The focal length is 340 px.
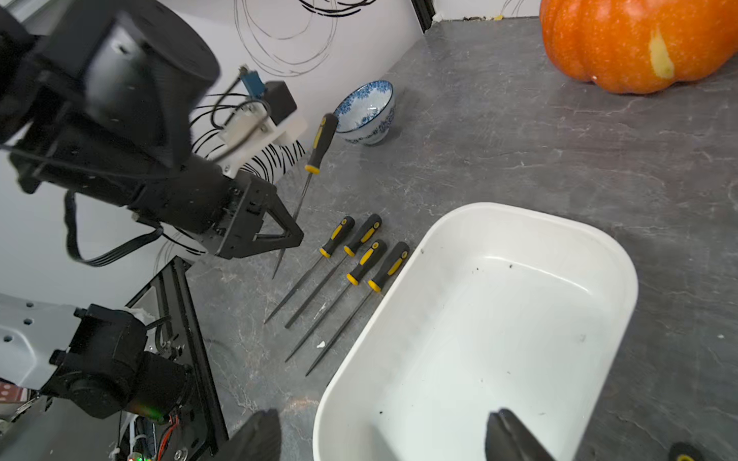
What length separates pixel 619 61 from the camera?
315mm

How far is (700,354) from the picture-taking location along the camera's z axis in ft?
0.728

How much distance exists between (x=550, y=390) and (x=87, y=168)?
0.343m

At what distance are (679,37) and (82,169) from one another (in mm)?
459

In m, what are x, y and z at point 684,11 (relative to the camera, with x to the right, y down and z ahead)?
(0.260, -0.168, 0.270)

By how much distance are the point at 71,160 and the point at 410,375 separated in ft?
0.941

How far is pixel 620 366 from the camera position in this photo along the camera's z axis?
0.786 feet

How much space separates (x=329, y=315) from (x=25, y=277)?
54.9 cm

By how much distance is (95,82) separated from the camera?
193mm

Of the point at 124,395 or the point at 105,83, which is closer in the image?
the point at 105,83

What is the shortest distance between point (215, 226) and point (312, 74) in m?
0.521

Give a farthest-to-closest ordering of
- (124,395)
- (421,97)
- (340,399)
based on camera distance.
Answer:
(421,97) > (124,395) > (340,399)

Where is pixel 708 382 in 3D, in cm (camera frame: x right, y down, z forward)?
(22.2, 9.3, 21.2)

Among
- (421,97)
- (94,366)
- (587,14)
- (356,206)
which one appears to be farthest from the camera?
(421,97)

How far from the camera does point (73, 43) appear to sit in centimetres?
18.6

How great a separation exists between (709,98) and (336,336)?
44.2 cm

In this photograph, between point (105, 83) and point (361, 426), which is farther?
point (361, 426)

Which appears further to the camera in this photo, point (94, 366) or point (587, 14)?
point (94, 366)

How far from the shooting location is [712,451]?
0.195m

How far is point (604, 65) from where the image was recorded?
12.98 inches

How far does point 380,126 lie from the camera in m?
0.531

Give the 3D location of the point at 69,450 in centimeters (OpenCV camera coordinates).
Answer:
(-43.2, 29.7, 50.7)

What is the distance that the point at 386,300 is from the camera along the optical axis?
11.52 inches
